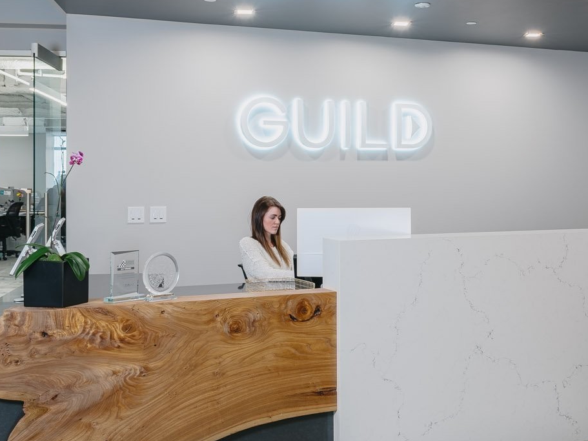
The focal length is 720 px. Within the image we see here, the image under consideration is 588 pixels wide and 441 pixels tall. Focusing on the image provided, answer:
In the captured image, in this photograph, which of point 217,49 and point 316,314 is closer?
point 316,314

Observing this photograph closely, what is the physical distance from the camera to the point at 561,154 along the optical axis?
6350 mm

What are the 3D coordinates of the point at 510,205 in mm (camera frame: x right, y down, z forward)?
(1949, -139, 6305)

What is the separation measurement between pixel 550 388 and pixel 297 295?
5.11ft

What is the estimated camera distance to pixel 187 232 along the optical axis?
5760 mm

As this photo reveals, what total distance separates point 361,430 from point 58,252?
167 centimetres

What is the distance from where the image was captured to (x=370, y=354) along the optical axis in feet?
11.9

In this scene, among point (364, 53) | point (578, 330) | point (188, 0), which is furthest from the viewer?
point (364, 53)

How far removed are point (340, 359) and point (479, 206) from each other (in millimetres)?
3095

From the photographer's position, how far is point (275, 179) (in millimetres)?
5850

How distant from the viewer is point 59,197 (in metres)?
5.52

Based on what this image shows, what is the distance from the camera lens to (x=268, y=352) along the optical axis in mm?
3501

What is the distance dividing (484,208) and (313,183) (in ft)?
5.17

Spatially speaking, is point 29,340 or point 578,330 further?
point 578,330

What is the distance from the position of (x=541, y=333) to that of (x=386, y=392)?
95 cm

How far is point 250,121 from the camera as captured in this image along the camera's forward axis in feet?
18.9

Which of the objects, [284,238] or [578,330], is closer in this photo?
[578,330]

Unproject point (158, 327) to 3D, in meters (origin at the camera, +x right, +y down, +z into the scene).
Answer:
(-0.58, 0.47, 3.35)

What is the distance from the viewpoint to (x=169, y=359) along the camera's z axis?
337 cm

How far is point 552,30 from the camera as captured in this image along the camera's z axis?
5569mm

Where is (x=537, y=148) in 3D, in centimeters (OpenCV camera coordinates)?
(222, -65, 631)

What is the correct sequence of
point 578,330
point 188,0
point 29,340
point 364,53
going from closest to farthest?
point 29,340
point 578,330
point 188,0
point 364,53

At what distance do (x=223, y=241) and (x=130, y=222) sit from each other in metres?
0.71
